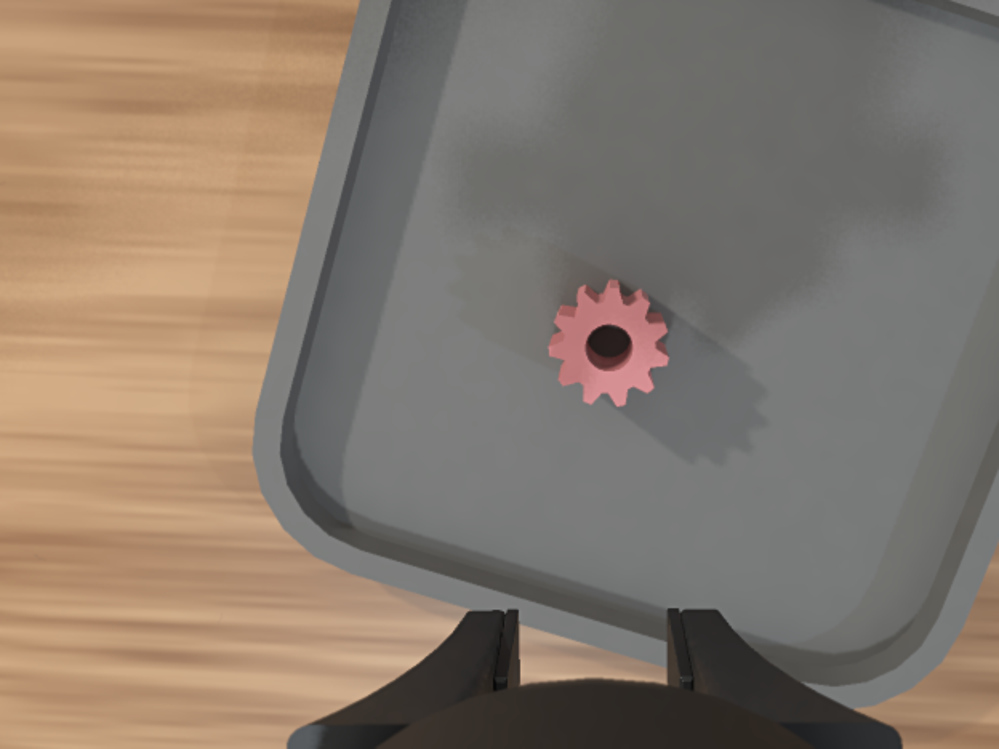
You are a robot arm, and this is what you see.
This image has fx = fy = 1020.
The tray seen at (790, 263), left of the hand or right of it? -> right
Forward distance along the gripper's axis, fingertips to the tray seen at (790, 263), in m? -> 0.086
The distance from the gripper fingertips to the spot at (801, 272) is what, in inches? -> 4.4
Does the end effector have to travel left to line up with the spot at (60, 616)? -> yes
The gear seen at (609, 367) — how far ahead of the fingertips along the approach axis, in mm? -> 75
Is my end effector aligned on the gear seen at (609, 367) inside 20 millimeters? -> no
